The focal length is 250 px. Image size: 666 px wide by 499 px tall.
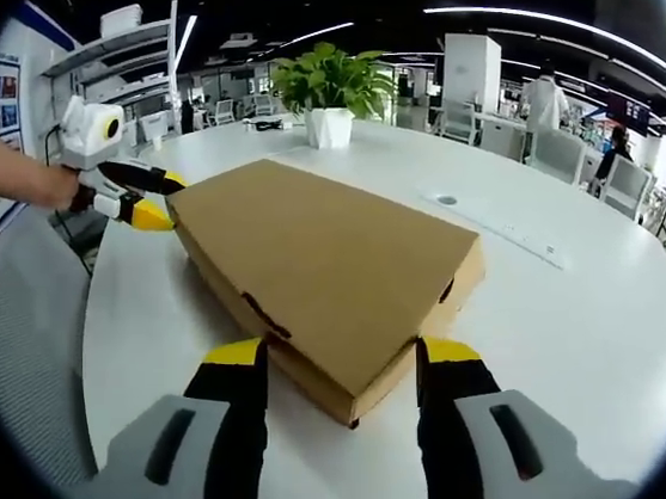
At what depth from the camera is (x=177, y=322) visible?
0.722ft

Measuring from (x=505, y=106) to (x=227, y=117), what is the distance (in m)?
6.047

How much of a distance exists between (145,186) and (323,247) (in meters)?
0.263

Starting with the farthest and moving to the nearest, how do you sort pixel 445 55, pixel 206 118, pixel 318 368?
pixel 206 118, pixel 445 55, pixel 318 368

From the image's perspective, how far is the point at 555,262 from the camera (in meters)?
0.269

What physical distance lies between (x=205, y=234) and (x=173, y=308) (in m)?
0.125

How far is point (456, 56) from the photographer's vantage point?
3.681 meters

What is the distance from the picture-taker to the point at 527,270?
0.263 m

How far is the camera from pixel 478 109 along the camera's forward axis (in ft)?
12.939

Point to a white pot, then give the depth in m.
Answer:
(328, 128), 0.680 m

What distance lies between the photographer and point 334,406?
4.32 inches

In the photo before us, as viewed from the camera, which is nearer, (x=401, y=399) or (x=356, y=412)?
(x=356, y=412)

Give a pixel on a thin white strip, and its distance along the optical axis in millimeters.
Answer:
(507, 232), 338 millimeters

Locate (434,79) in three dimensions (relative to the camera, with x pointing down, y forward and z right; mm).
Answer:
(-4002, 4623, 2398)

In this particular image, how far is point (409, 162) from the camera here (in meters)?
0.609

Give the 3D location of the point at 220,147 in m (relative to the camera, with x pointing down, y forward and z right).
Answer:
(-0.392, 0.861, -0.444)

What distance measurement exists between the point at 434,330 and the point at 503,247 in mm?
265

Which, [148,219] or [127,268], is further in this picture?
[127,268]

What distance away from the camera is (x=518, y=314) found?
0.211 metres
